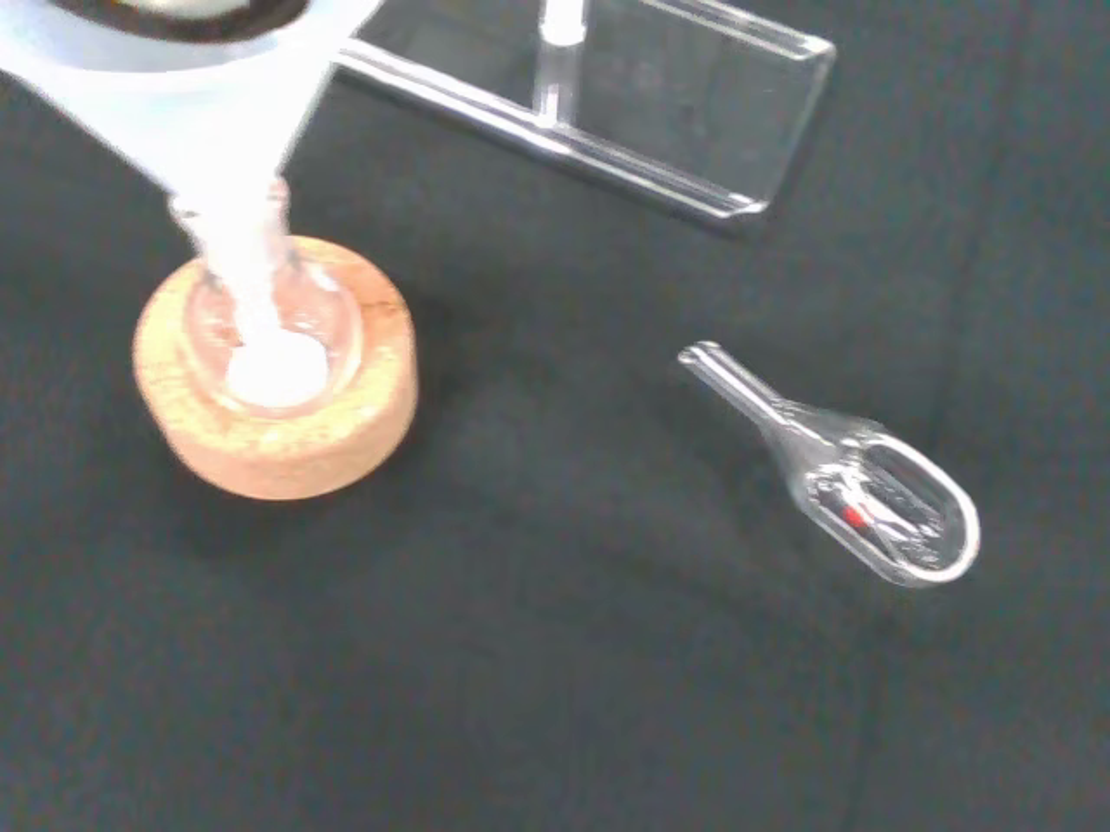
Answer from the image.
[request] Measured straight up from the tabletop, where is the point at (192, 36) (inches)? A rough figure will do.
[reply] 6 in.
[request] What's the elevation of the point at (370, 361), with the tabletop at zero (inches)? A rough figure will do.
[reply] 1 in.
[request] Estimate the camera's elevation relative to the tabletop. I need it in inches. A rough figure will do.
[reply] 12 in.
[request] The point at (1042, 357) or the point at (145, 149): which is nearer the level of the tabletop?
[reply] The point at (1042, 357).
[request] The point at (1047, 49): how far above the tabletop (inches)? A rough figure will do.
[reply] 0 in.
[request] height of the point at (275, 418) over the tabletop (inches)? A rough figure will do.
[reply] 1 in.
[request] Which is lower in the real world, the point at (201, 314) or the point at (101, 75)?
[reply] The point at (201, 314).
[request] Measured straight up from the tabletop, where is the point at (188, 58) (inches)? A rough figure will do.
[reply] 6 in.
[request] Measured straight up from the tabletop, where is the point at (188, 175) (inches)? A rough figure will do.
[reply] 5 in.
